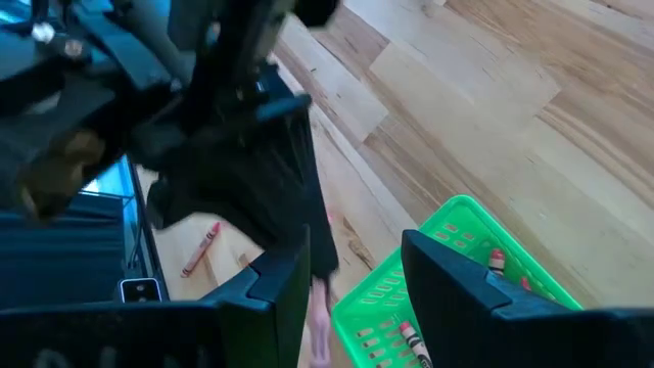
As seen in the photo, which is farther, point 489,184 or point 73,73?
point 489,184

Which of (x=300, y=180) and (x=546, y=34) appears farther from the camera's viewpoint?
(x=546, y=34)

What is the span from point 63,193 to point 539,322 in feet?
0.52

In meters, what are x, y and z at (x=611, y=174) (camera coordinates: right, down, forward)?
(0.154, -0.006, 0.182)

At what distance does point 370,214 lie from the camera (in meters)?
0.27

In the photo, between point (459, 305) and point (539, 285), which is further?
point (539, 285)

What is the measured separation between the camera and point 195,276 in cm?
40.0

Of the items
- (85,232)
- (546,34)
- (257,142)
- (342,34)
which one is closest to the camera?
(257,142)

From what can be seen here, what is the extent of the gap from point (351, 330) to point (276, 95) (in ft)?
0.48

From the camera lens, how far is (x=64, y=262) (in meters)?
2.07

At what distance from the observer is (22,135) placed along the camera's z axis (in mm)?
104

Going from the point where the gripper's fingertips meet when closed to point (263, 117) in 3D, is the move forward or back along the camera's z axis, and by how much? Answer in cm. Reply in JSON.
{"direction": "forward", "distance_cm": 2.3}

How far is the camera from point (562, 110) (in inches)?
7.93

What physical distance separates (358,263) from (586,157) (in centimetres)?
16.8

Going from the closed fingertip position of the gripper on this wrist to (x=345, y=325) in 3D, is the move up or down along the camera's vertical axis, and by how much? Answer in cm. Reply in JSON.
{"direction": "down", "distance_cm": 6.8}

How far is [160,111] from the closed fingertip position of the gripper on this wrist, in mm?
98

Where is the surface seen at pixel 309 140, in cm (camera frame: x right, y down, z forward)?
(-1.2, -2.1, 15.5)

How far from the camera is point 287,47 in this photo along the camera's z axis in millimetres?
376

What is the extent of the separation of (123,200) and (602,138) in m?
2.92

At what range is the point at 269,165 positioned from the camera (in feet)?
0.47

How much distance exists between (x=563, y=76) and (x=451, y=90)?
7.0 centimetres

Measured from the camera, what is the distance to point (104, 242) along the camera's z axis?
2274 millimetres

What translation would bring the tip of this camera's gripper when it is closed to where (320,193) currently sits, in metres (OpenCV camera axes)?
(-0.017, -0.014, 0.044)

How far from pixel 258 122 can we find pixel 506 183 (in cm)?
16.5

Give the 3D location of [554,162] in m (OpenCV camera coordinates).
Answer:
(0.133, -0.014, 0.199)

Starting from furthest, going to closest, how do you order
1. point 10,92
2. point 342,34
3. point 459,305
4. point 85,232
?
1. point 85,232
2. point 342,34
3. point 10,92
4. point 459,305

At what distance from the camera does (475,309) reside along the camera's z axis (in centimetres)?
6.4
